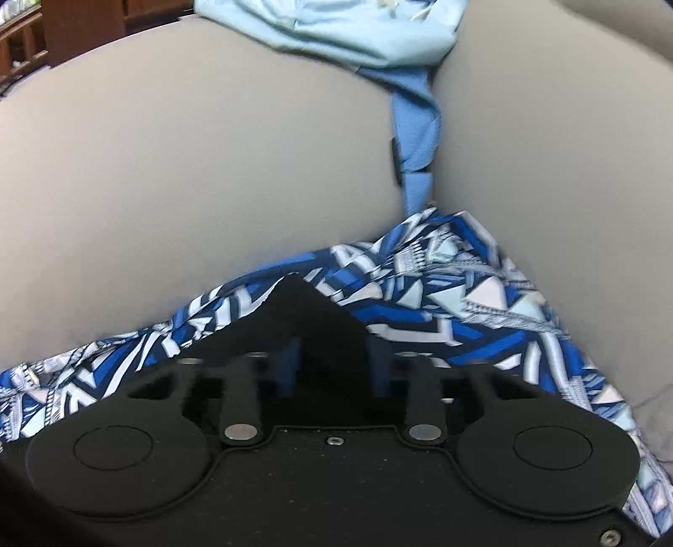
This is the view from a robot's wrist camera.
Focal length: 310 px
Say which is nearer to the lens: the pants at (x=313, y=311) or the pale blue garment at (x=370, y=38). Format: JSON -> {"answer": "pants"}
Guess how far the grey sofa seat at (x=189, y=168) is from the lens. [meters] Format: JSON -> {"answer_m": 0.174}
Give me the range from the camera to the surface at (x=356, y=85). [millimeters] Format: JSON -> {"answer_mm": 218}
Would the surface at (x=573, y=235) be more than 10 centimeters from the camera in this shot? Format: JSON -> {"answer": true}
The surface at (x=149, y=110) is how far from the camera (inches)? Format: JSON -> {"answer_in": 6.4}
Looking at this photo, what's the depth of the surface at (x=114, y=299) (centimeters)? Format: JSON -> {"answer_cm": 16.1}
